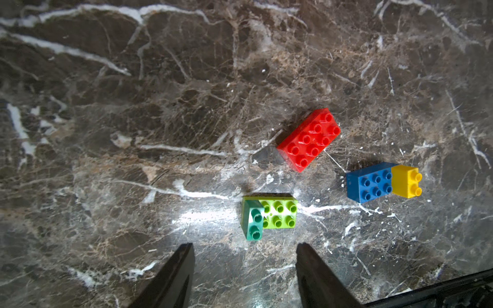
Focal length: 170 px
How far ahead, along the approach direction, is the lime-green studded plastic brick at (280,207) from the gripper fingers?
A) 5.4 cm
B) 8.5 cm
B
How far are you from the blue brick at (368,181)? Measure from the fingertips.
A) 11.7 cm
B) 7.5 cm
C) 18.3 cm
C
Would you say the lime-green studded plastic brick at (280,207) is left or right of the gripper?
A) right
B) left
A
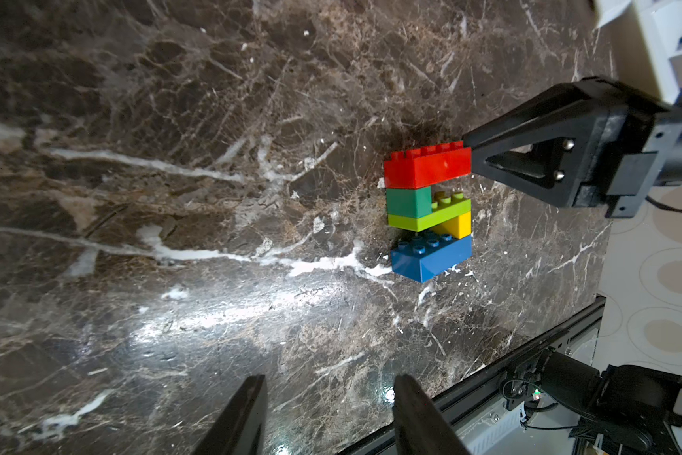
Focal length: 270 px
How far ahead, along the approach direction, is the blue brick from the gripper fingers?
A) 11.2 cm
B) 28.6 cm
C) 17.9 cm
A
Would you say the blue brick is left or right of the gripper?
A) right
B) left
A
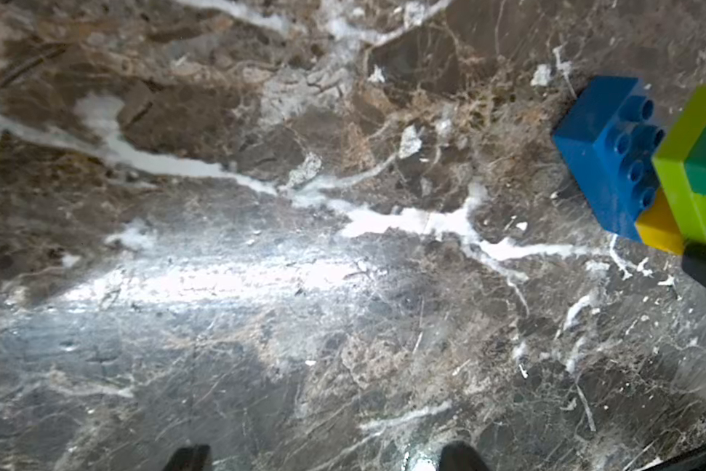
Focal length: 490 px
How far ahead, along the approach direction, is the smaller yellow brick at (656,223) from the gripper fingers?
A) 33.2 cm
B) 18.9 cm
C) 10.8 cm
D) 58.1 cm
C
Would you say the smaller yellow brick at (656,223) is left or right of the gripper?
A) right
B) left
A
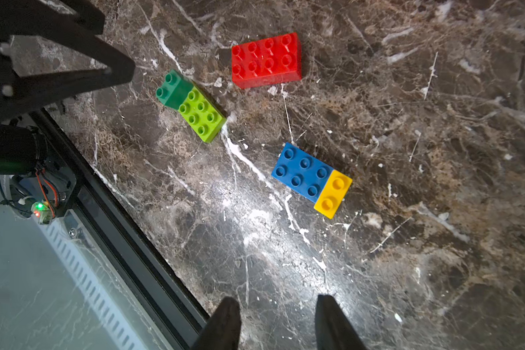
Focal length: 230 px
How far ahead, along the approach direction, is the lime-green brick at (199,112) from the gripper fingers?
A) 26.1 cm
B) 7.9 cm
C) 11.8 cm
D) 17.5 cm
D
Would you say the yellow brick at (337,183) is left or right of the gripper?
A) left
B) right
B
